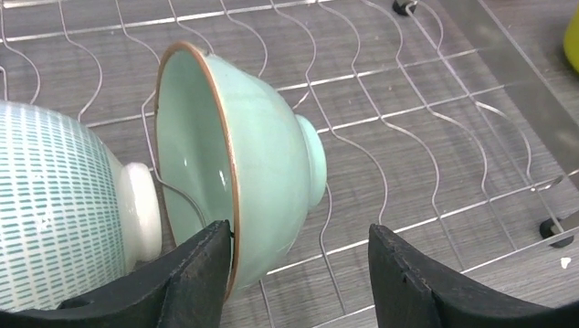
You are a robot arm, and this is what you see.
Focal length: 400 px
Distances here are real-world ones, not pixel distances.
Q: distance between the point at (400,82) and the point at (248,162)?
0.256 metres
What depth does the camera see the point at (372,274) at?
0.136 metres
Is the point at (26,61) more in the foreground than the point at (254,326)? Write 1 for yes and 0 for no.
0
What's the spatial distance between the point at (26,61) and the point at (372,274)?
0.330 metres
How far away from the viewer does the point at (248,162) sit?
0.141 metres
Give the depth of the point at (4,106) relative to the camera.
0.151 metres
